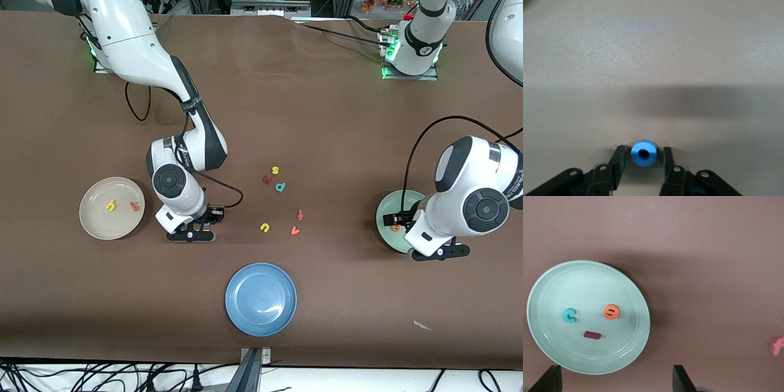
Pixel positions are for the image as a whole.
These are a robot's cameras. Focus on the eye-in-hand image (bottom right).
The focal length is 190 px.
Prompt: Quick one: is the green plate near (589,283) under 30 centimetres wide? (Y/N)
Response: Y

